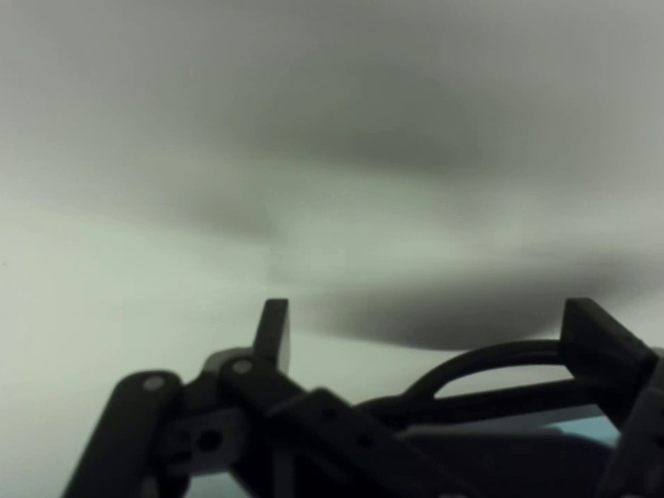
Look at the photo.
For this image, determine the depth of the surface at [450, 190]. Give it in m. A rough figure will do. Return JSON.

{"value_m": 0.18}

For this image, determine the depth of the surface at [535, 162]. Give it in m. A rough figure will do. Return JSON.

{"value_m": 0.18}

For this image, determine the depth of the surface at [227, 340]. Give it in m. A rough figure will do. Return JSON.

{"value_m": 0.20}

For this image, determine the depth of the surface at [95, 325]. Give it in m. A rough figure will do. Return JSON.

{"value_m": 0.19}

